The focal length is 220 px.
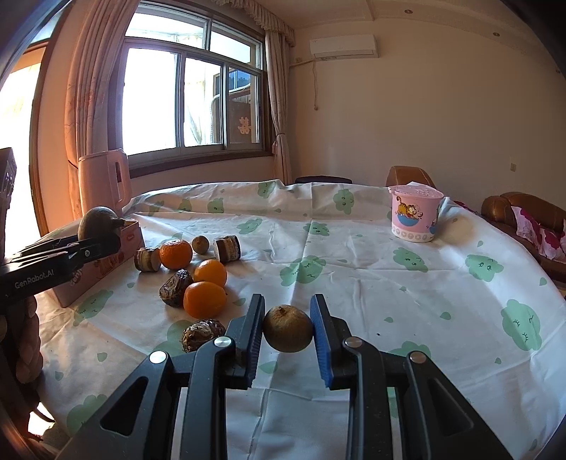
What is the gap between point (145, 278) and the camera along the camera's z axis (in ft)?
0.78

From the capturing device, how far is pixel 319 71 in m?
2.01

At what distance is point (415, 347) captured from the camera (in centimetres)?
13.8

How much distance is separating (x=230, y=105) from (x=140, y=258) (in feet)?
6.74

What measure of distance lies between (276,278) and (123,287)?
197mm

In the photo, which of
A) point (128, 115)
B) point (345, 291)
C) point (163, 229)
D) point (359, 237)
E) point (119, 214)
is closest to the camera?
point (345, 291)

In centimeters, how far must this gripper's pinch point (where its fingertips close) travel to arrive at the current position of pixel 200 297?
8.6

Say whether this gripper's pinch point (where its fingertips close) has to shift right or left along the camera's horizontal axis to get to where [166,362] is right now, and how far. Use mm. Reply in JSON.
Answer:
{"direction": "left", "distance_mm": 42}

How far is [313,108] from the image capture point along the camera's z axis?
2255 mm

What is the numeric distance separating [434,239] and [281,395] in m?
0.36

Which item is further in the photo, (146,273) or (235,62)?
(235,62)

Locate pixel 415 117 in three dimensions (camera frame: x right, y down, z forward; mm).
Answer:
(1418, -1376, 1760)

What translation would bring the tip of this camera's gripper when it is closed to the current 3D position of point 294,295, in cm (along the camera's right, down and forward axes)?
(0.8, 1.5, 8.0)

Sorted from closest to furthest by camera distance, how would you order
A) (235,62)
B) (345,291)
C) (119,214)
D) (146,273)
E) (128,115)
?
(345,291), (146,273), (119,214), (128,115), (235,62)

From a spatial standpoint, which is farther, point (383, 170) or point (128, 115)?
point (383, 170)

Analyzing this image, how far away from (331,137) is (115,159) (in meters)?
2.38

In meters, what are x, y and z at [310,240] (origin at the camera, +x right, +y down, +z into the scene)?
(0.038, -0.005, 0.332)

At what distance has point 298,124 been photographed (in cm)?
241.6

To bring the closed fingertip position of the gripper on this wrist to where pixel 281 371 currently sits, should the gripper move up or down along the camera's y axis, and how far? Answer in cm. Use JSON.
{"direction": "down", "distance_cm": 5.0}

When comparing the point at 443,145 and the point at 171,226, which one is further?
the point at 443,145

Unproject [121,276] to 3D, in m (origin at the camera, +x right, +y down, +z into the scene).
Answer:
(-0.230, 0.046, 0.237)

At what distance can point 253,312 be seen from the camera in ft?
0.31

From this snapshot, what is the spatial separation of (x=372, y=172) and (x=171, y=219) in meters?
2.32

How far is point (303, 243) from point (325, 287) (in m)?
0.11

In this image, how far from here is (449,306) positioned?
0.17 meters

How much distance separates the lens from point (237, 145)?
1980mm

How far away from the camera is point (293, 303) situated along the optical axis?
0.20m
